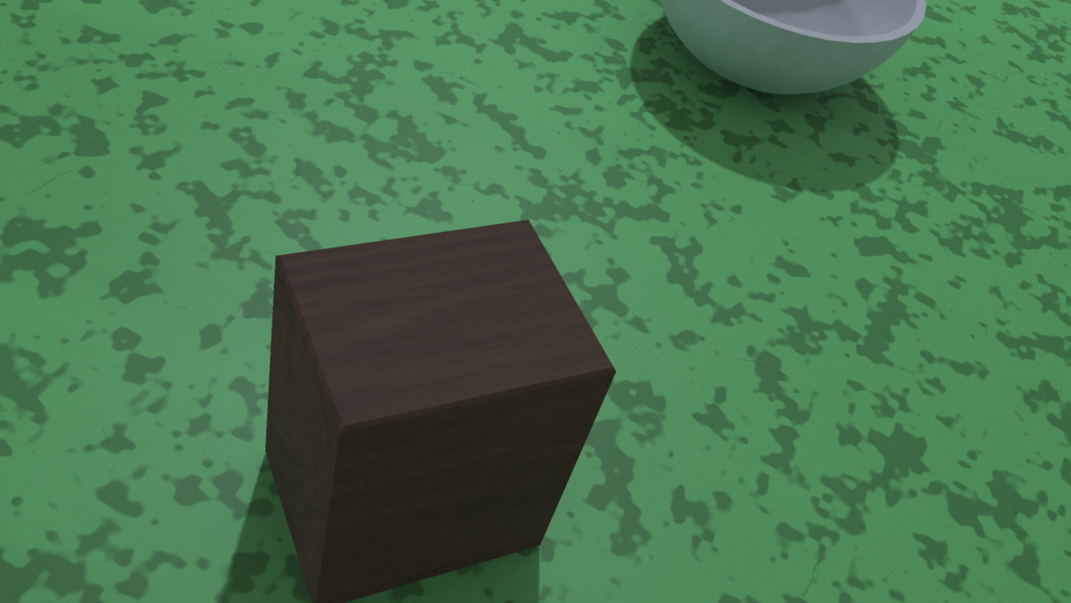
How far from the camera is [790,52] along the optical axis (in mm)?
291

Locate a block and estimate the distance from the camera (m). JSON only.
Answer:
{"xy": [424, 403], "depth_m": 0.147}

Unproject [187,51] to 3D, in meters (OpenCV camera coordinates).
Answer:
(-0.094, -0.067, 0.278)

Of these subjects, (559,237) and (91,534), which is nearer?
(91,534)

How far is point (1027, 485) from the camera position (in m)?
0.238

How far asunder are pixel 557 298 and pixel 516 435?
0.076 feet

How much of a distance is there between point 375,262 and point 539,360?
0.101 feet

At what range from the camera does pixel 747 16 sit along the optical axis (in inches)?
11.31

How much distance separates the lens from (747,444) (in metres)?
0.228

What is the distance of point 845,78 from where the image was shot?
1.005ft

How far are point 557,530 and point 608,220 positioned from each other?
3.75 inches

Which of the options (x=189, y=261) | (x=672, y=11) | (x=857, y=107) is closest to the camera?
(x=189, y=261)

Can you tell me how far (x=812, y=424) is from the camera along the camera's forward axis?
0.775 feet

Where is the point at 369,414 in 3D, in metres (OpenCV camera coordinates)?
(-0.023, 0.016, 0.144)

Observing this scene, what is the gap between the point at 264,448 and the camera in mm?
200

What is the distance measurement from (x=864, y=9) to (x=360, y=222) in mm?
192

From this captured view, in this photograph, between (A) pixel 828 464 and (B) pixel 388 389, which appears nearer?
(B) pixel 388 389

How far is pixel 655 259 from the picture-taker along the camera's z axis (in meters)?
0.263
